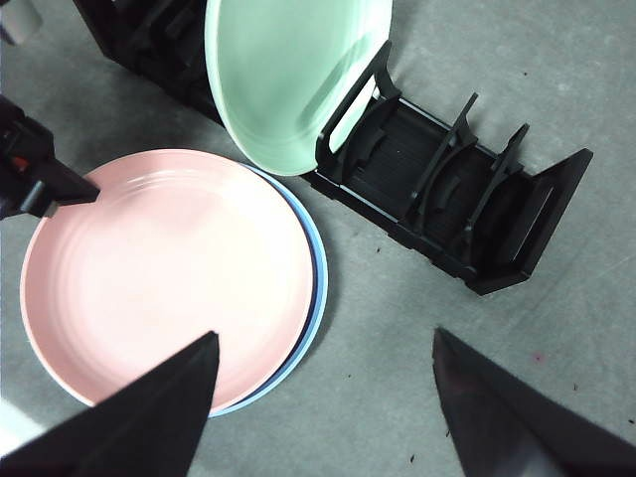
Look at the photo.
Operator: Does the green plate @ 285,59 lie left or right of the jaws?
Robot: Left, no doubt.
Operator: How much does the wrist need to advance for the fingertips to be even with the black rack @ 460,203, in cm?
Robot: Around 27.7 centimetres to go.
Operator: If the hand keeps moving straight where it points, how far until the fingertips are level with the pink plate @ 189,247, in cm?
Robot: Still 23.8 centimetres.
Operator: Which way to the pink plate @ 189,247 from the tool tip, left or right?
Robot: I'm going with left.
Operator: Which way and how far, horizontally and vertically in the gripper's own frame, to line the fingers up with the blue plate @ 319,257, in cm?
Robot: Shift 0.6 centimetres left and 7.5 centimetres down.
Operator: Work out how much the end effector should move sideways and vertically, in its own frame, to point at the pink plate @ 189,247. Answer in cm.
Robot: You'd move 11.3 centimetres left and 7.0 centimetres down.
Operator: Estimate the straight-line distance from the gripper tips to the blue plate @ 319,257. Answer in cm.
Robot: approx 24.0 centimetres
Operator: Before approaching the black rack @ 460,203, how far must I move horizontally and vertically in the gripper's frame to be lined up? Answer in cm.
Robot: Move 11.9 centimetres right and 4.4 centimetres down.
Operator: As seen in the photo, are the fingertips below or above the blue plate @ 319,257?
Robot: In the photo, the fingertips are below the blue plate @ 319,257.
